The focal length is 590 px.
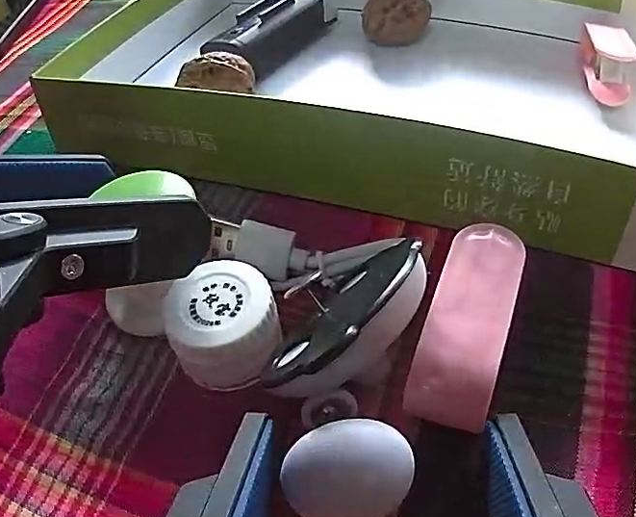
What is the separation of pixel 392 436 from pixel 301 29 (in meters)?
0.19

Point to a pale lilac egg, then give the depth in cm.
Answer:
(348, 471), 10.1 cm

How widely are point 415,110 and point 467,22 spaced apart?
3.24 inches

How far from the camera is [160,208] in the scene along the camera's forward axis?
4.79 inches

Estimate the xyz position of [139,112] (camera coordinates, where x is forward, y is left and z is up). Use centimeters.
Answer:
(18.1, 5.8, 4.7)

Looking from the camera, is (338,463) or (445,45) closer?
(338,463)

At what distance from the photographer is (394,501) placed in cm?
10.5

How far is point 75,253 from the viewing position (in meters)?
0.10

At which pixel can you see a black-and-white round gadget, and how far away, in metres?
(356, 310), 0.116 metres

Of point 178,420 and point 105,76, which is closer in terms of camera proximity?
point 178,420

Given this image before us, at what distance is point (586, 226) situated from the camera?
0.478 feet

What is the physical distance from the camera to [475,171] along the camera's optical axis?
0.486 feet

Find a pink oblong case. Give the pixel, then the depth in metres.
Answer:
[467,329], 0.118 metres

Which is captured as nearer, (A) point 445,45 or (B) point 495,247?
(B) point 495,247

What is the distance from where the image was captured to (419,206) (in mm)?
165

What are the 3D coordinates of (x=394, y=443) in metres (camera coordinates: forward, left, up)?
(0.105, -0.014, -0.034)

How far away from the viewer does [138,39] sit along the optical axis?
0.24 meters

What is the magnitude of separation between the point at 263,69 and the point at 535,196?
5.23 inches

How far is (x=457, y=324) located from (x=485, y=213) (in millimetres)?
49

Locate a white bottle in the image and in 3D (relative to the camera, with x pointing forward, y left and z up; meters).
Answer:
(226,324), at (0.130, 0.020, -0.015)

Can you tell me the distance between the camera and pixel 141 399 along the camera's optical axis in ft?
0.46
